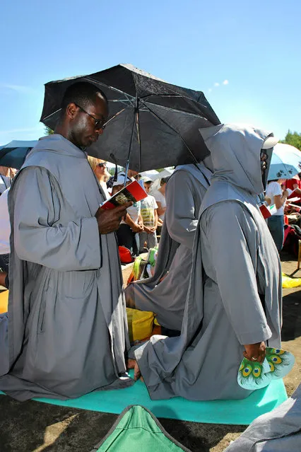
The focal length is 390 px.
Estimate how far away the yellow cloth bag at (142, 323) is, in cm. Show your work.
Opposite edges: (134, 309), (134, 342)
Actual size ≈ 33.8 cm
Size in pixels = 342 − 309 = 33 px
Depth = focal length × actual size / size in pixels = 390 × 33.8 / 33 = 399.5 cm
